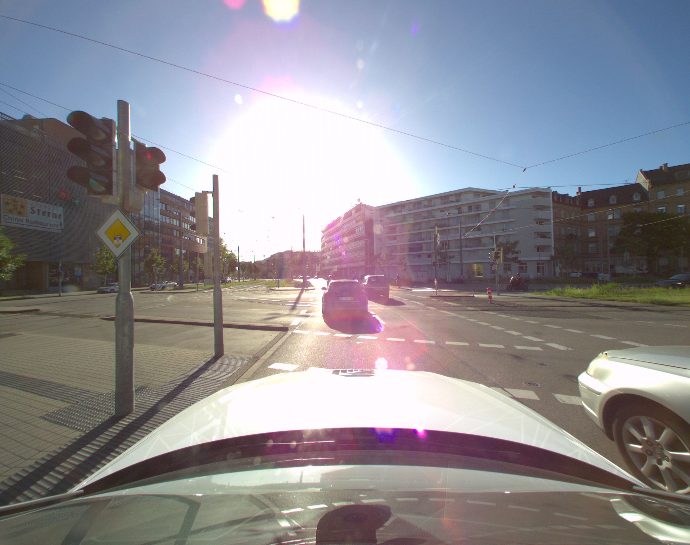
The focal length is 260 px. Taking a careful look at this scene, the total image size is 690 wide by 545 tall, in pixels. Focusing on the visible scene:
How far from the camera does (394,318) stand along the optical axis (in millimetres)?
9294

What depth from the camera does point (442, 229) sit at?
212 feet

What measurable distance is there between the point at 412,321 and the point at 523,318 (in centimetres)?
404

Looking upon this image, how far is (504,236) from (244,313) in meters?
60.0

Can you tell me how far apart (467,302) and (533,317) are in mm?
4796

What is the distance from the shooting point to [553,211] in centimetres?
5379

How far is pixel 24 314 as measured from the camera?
1370cm

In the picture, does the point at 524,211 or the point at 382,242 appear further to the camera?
the point at 382,242

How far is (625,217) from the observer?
1796 inches

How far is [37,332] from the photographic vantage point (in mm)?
8560

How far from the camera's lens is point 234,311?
13071 mm

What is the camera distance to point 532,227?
5365 centimetres

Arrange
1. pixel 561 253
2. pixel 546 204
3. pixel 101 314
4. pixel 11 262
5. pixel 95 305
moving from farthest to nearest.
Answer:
pixel 546 204
pixel 561 253
pixel 11 262
pixel 95 305
pixel 101 314

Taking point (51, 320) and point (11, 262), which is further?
point (11, 262)

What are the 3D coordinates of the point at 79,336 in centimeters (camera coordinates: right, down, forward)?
(-802, 192, 766)

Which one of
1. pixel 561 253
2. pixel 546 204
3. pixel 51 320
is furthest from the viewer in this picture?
pixel 546 204

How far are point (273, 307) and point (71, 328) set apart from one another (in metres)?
7.63

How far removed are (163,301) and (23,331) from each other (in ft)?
37.3

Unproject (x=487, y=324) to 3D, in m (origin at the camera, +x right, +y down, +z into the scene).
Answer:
(4.31, 1.66, 8.11)

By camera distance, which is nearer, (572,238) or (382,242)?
(572,238)

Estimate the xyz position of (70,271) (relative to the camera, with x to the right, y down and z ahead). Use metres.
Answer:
(-45.00, 0.08, 41.65)

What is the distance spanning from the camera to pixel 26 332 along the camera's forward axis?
8.67 m

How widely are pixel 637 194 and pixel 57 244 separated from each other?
354 ft
